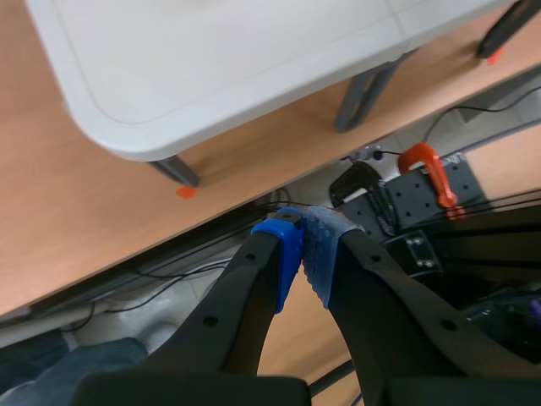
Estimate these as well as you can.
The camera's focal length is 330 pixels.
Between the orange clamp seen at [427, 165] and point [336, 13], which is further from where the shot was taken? The orange clamp seen at [427, 165].
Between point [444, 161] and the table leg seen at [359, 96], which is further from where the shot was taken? Point [444, 161].
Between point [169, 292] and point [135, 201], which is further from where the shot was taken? Point [169, 292].
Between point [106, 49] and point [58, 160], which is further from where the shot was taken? Point [58, 160].
